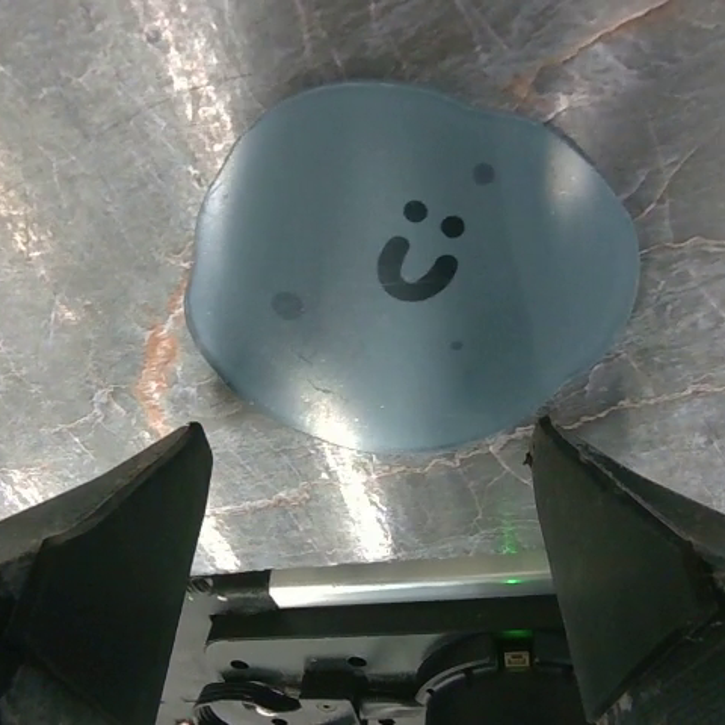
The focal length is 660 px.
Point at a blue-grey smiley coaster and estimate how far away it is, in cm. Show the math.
Location: (413, 290)
Opposite edges: (202, 213), (614, 336)
Apparent span = √((614 − 202)² + (336 − 213)²) = 430 px
Physical span ≈ 8.5 cm
Depth = focal length × physical span ÷ apparent span = 660 × 8.5 ÷ 430 = 13.0 cm
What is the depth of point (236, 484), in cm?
17.3
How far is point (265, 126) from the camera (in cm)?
11.4
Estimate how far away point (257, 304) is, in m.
0.137
